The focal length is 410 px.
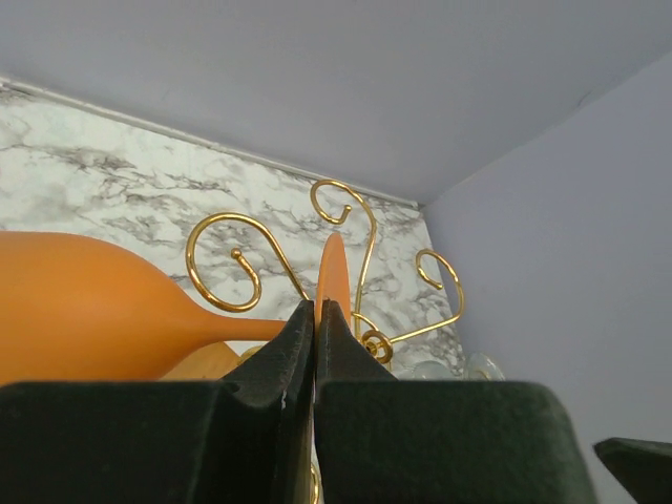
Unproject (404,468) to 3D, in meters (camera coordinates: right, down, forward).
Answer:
(0.005, 0.015, 0.030)

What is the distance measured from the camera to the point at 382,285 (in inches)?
31.96

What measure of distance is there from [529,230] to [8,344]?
2.885 ft

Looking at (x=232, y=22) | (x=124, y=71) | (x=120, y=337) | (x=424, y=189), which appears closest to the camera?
(x=120, y=337)

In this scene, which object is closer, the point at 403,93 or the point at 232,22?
the point at 232,22

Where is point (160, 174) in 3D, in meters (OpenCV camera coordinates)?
(-0.259, -0.119, 0.590)

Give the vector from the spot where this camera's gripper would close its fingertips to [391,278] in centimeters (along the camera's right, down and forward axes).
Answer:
(11.1, 2.5, 68.6)

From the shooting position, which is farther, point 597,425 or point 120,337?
point 597,425

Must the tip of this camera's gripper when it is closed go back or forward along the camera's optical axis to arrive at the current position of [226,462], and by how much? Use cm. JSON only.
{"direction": "back", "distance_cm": 10.8}

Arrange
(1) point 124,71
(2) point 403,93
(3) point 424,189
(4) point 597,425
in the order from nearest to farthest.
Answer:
(1) point 124,71
(2) point 403,93
(4) point 597,425
(3) point 424,189

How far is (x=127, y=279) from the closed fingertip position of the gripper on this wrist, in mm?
77

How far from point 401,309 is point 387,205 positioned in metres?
0.254

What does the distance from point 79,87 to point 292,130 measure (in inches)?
12.24

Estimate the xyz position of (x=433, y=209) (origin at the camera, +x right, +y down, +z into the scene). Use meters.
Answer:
(0.238, -0.121, 1.046)

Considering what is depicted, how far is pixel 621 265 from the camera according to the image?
0.715 m

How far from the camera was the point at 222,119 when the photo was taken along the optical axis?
0.645 meters

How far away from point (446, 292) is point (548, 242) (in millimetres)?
242

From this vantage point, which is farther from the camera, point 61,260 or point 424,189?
point 424,189

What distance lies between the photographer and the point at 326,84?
0.618 m

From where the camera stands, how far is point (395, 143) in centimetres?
79.3

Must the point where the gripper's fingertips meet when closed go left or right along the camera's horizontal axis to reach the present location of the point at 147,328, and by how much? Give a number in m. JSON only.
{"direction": "left", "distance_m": 0.066}

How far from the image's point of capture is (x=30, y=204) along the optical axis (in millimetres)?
466

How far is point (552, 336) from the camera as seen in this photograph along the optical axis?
2.595ft

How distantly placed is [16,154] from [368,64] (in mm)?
467

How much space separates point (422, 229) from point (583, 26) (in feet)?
1.648

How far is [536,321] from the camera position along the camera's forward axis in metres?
0.818

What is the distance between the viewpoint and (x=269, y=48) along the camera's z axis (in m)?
0.540
